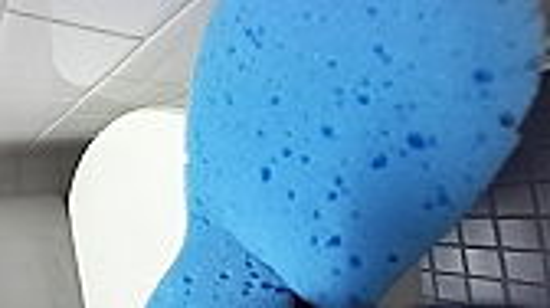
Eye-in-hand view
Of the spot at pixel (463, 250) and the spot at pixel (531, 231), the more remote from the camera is the spot at pixel (463, 250).
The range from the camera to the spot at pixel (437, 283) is 0.504 m.
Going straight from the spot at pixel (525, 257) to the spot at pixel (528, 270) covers 0.019 m.
